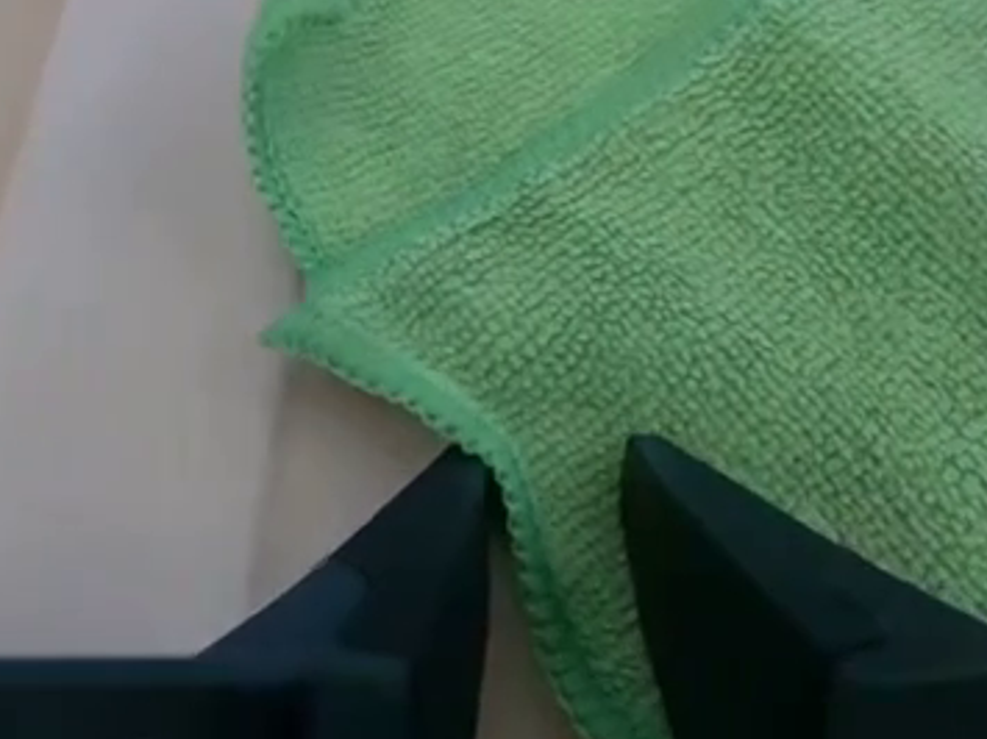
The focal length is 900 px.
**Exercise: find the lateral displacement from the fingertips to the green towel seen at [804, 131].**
right 4 centimeters

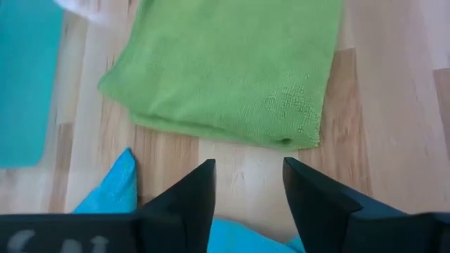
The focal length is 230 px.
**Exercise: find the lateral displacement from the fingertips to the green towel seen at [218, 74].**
left 2 centimeters

